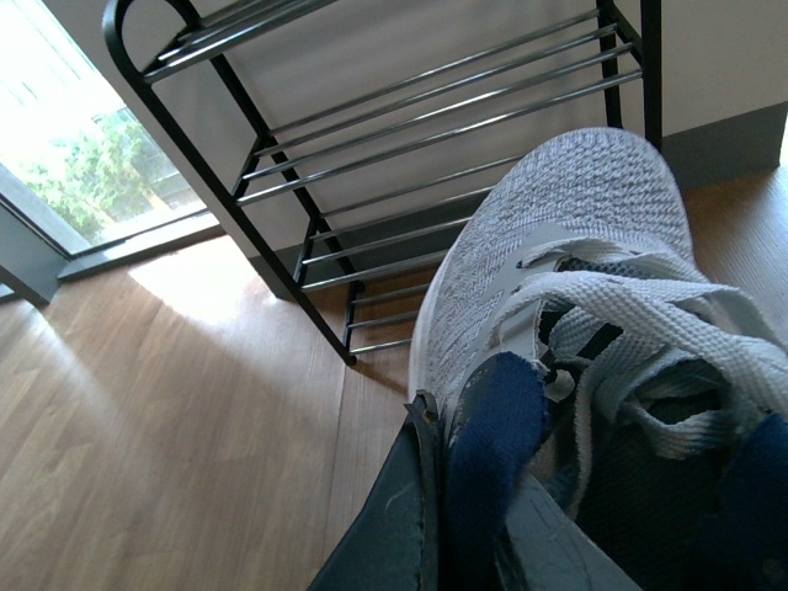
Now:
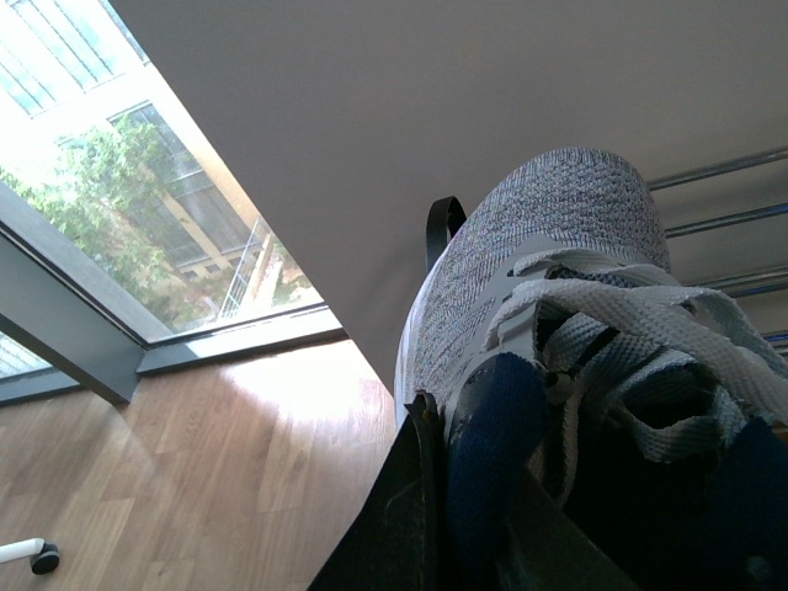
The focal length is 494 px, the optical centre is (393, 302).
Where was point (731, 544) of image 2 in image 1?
on the gripper
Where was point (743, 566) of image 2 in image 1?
on the gripper
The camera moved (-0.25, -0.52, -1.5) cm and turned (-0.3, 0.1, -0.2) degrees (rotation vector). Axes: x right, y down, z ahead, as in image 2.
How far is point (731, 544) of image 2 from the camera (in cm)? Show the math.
In image 1: it moves with the camera, so can't triangulate
Depth by eye ≈ 8.0 cm
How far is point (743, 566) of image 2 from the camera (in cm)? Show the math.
In image 1: it moves with the camera, so can't triangulate
Depth by eye ≈ 7.9 cm
